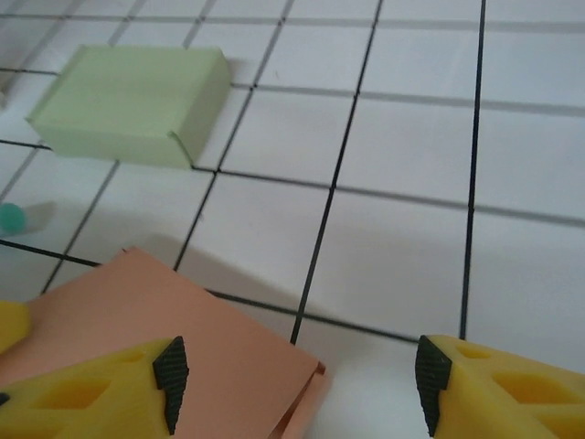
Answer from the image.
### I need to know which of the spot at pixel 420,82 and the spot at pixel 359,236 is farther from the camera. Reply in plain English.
That would be the spot at pixel 420,82.

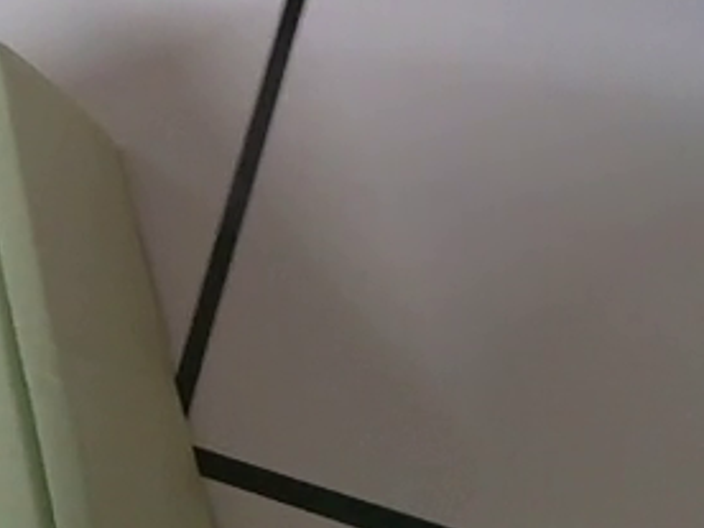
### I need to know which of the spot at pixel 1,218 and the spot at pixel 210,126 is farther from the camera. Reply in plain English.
That would be the spot at pixel 210,126.

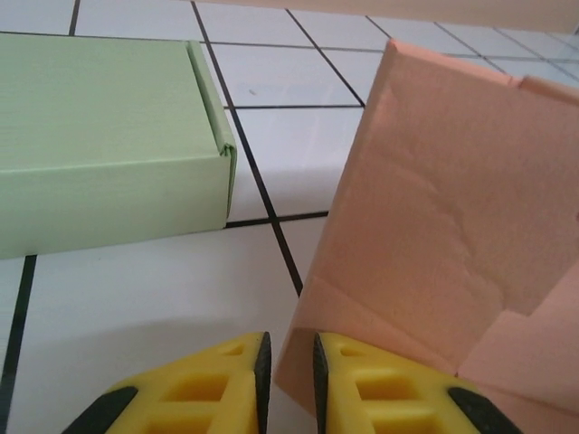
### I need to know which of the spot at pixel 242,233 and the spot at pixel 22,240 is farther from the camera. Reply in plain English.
That would be the spot at pixel 242,233.

